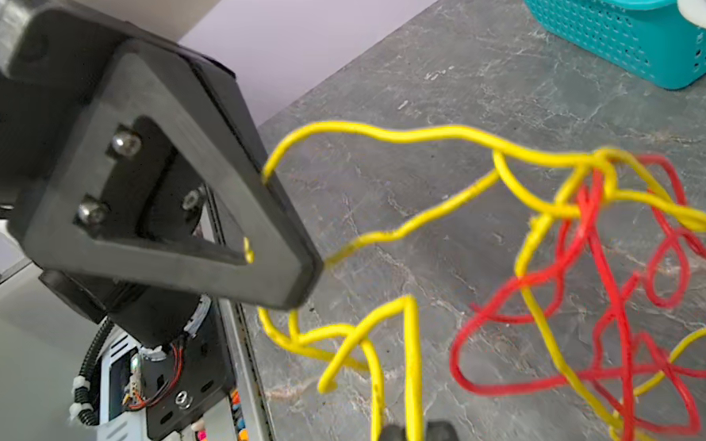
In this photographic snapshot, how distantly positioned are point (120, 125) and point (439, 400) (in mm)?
255

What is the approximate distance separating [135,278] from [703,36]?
0.39 metres

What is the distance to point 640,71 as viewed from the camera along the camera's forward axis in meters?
0.41

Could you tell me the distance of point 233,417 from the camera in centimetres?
42.6

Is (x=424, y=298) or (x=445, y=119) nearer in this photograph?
(x=424, y=298)

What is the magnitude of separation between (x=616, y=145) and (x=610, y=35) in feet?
0.29

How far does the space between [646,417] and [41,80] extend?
0.30m

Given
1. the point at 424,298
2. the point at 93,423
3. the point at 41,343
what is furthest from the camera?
the point at 41,343

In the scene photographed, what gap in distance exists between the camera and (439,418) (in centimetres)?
33.5

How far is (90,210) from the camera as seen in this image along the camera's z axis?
0.16 metres

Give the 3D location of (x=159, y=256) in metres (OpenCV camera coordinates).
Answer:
(-0.054, 0.008, 0.162)

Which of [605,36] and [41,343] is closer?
[605,36]

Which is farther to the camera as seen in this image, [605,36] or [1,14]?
[605,36]

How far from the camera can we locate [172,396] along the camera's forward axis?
17.78 inches

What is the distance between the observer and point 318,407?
1.262 feet

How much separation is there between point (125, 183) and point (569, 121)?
37.2 cm

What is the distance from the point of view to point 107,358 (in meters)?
0.54

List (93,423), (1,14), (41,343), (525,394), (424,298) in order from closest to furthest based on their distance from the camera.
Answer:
(1,14) → (525,394) → (424,298) → (93,423) → (41,343)

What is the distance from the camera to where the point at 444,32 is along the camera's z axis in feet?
2.08

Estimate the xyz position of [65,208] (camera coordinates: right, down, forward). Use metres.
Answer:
(-0.080, -0.005, 0.163)

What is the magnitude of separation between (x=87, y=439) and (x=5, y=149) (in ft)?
1.27

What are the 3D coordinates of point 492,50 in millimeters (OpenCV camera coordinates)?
(156, -177, 558)

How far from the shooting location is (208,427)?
424 millimetres
